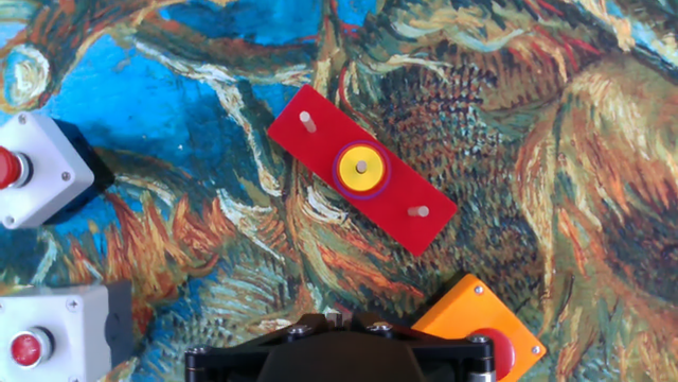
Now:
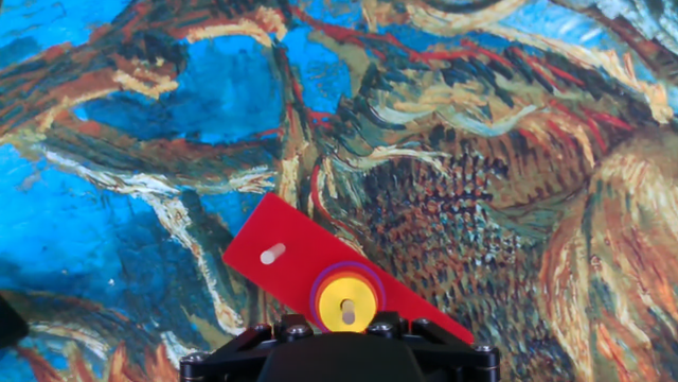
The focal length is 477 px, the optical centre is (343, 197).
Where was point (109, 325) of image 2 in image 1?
[176, 180]
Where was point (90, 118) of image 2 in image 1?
[171, 18]
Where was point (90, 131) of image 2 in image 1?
[171, 28]
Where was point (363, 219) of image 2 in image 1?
[378, 112]
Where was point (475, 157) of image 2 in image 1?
[471, 68]
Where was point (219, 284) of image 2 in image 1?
[263, 155]
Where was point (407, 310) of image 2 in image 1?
[407, 184]
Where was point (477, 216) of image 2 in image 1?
[469, 116]
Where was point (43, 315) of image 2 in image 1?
[126, 169]
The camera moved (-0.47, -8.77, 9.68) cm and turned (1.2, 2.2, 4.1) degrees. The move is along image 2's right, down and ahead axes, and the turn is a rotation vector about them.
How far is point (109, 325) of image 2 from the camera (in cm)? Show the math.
In image 1: (176, 180)
Lens distortion: small
Without the rotation = (176, 180) rotated by (-1.2, -2.2, -4.1) degrees = (155, 203)
Parallax in y = 203 − 325 = -122 px
Pixels from centre = 203 − 197 = 6 px
Depth = (focal length × move down − pixels from centre × move ahead) / parallax = (477 × (-8.77) − 6 × 9.68) / (-122) = (-4183.29 − 58.08) / (-122) = -4241.37 / (-122) = 34.8 cm
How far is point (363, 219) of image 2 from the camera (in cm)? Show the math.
In image 1: (378, 112)
Lens distortion: small
Without the rotation = (378, 112) rotated by (-1.2, -2.2, -4.1) degrees = (354, 121)
Parallax in y = 121 − 219 = -98 px
Pixels from centre = 121 − 197 = -76 px
Depth = (focal length × move down − pixels from centre × move ahead) / parallax = (477 × (-8.77) − (-76) × 9.68) / (-98) = (-4183.29 − (-735.68)) / (-98) = -3447.61 / (-98) = 35.2 cm
